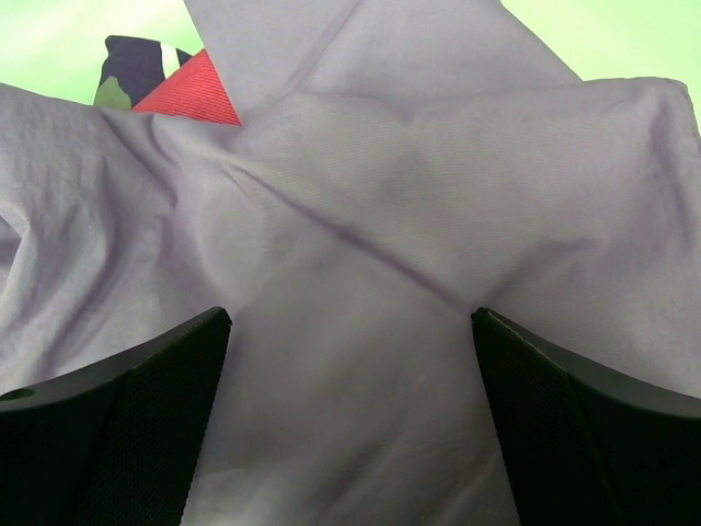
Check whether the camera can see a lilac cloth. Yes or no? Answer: Yes.
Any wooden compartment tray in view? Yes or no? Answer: No.
